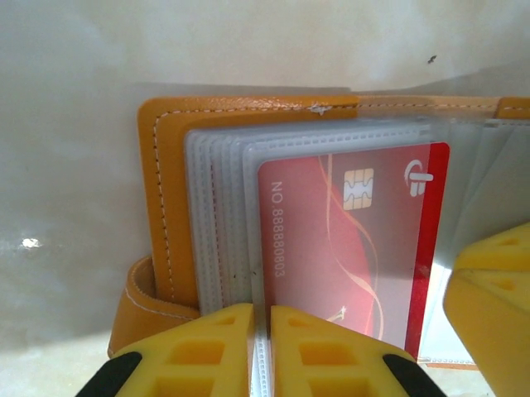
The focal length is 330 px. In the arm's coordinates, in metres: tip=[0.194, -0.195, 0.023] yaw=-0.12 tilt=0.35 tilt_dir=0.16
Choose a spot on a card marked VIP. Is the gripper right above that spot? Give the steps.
Card marked VIP: pixel (358, 179)
Going straight down, the gripper lands at: (262, 320)
Error right in the image ≈ 0.024 m
Error up in the image ≈ 0.041 m
Image right, in the arm's axes = (cos(yaw), sin(yaw)) = (cos(-0.12), sin(-0.12)) = (0.993, -0.120)
Image up, in the arm's axes = (-sin(yaw), cos(yaw)) = (0.120, 0.993)
Move = error right × image right + error up × image up = 0.024 × (0.993, -0.120) + 0.041 × (0.120, 0.993) = (0.029, 0.038) m
Target = tip + move = (0.194, -0.195) + (0.029, 0.038) = (0.223, -0.157) m
Distance to move = √(0.029² + 0.038²) = 0.048 m
Lined up (within 0.02 m)? 0.048 ≥ 0.02, so no
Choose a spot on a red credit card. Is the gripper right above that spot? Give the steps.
Red credit card: pixel (350, 218)
Going straight down, the gripper lands at: (262, 320)
Error right in the image ≈ 0.022 m
Error up in the image ≈ 0.031 m
Image right, in the arm's axes = (cos(yaw), sin(yaw)) = (cos(-0.12), sin(-0.12)) = (0.993, -0.120)
Image up, in the arm's axes = (-sin(yaw), cos(yaw)) = (0.120, 0.993)
Move = error right × image right + error up × image up = 0.022 × (0.993, -0.120) + 0.031 × (0.120, 0.993) = (0.026, 0.028) m
Target = tip + move = (0.194, -0.195) + (0.026, 0.028) = (0.220, -0.167) m
Distance to move = √(0.026² + 0.028²) = 0.038 m
Lined up (within 0.02 m)? 0.038 ≥ 0.02, so no
